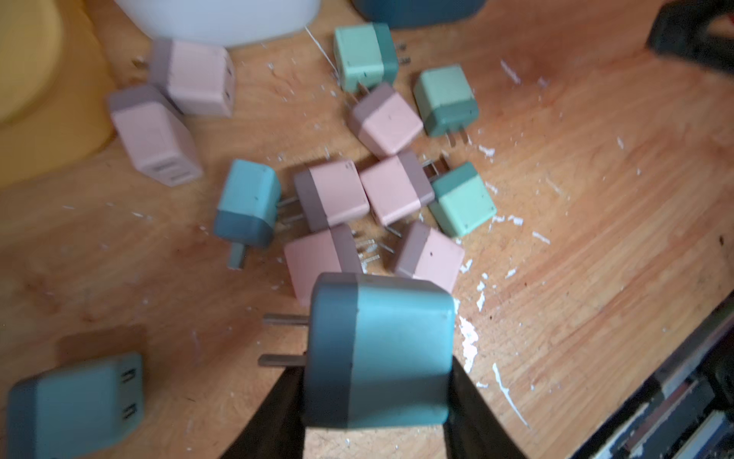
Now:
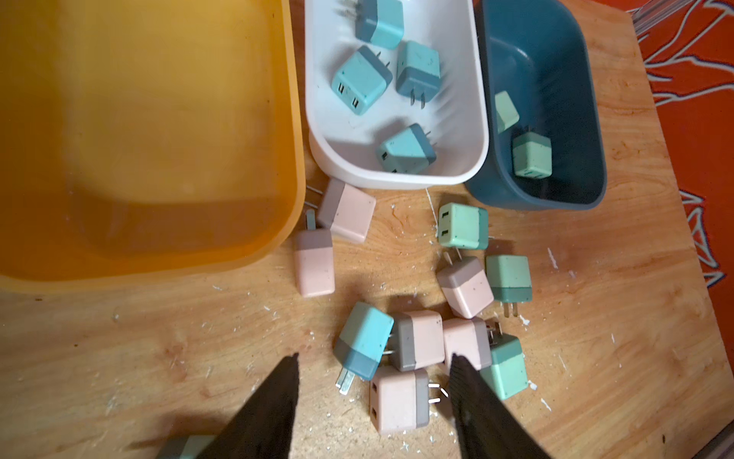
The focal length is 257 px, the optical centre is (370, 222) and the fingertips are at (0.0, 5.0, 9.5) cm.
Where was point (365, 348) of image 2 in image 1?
[234, 205]
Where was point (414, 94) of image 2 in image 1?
out of view
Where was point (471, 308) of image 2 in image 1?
[393, 141]
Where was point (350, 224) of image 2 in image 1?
[196, 83]
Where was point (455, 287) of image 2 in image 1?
[363, 121]
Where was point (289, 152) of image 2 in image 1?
out of view
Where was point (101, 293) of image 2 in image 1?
out of view
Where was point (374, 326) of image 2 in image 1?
[241, 177]
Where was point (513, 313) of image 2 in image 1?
[462, 140]
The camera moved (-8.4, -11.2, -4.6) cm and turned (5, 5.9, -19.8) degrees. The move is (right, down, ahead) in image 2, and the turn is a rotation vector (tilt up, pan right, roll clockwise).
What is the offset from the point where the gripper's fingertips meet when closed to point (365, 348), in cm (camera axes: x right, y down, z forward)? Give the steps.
Match in image 1: (234, 205)
Lens distortion: small
Corrected for the turn = (234, 205) rotated by (-5, -5.9, 19.8) degrees = (211, 175)
Parallax in y = 175 - 348 = -173 px
Pixels from centre = 175 - 222 = -47 px
Depth = (focal length * move down - pixels from centre * move ahead) / parallax = (257 * (-11.2) - (-47) * (-4.6)) / (-173) = (-2878.4 - 216.2) / (-173) = -3094.6 / (-173) = 17.9 cm
Right of the camera ~ -0.4 cm
Down from the camera ~ 8.2 cm
From the fingertips = (right, down, depth) - fingertips = (-0.4, 8.2, 17.9) - (0.0, 5.0, 9.5) = (-0.4, 3.2, 8.4) cm
Would closing now pinch that exact spot? no
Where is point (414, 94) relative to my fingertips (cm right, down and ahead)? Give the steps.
Match in image 1: out of view, so can't triangulate
Estimated depth ~ 27.1 cm
Right of the camera ~ 4.6 cm
Down from the camera ~ -12.6 cm
From the fingertips = (right, down, depth) - fingertips = (4.6, -12.6, 27.1) - (0.0, 5.0, 9.5) = (4.6, -17.6, 17.6) cm
Would closing now pinch that exact spot? no
